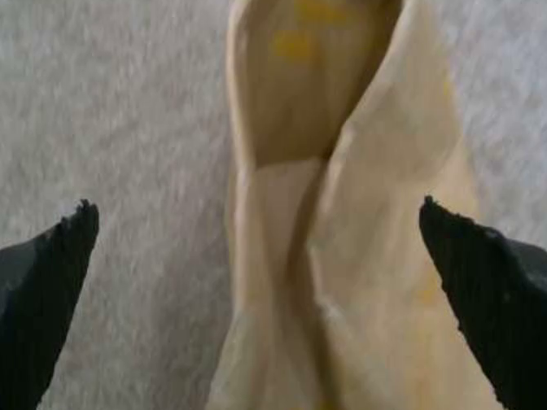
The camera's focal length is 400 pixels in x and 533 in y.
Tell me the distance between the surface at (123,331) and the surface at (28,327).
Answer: approx. 2.3 inches
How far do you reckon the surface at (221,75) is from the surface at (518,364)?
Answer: approx. 5.1 inches
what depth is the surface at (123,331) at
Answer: approx. 5.2 inches
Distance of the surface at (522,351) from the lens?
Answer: approx. 3.5 inches
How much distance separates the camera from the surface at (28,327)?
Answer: approx. 3.0 inches
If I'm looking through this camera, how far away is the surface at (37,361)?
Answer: approx. 3.1 inches
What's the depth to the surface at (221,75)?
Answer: approx. 6.7 inches
